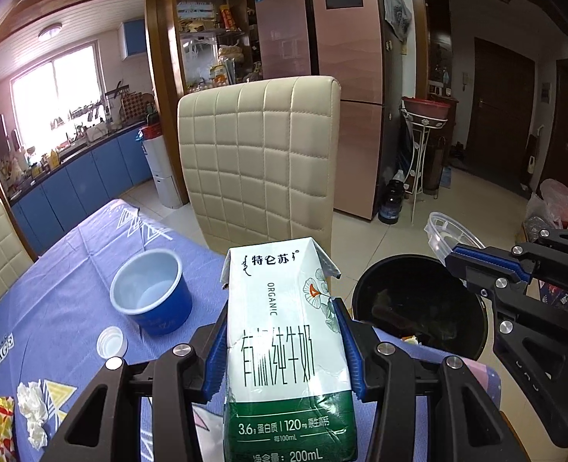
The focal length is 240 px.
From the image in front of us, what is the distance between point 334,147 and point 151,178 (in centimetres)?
310.1

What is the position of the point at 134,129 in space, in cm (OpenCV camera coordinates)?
(-185.2, -129.8, 236.4)

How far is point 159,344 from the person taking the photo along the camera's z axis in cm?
19.6

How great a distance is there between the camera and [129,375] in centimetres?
6.0

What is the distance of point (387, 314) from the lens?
442 mm

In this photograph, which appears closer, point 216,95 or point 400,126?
point 216,95

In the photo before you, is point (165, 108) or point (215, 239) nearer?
point (215, 239)

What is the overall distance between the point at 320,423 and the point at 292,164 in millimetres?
363

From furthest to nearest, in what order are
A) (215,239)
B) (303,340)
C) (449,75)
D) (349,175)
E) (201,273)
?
1. (449,75)
2. (349,175)
3. (215,239)
4. (201,273)
5. (303,340)

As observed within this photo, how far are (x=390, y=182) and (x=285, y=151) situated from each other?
148.1 centimetres

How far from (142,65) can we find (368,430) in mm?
4005

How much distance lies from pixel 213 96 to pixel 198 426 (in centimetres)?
53.0

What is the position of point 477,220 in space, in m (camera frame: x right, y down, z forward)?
(1.630, -0.111, 1.523)

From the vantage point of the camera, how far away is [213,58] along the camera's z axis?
1660 mm

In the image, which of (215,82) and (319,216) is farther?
(215,82)

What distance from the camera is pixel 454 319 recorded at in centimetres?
32.9

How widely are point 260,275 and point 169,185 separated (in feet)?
7.005

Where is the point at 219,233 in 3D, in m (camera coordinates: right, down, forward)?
(-0.170, 0.006, 0.615)

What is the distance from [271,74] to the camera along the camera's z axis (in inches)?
53.45

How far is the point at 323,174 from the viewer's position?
0.356 m

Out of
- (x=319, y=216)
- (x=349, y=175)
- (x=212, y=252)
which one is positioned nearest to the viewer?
(x=212, y=252)

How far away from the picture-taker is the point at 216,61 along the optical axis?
5.345 ft

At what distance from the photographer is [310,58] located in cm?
114.7
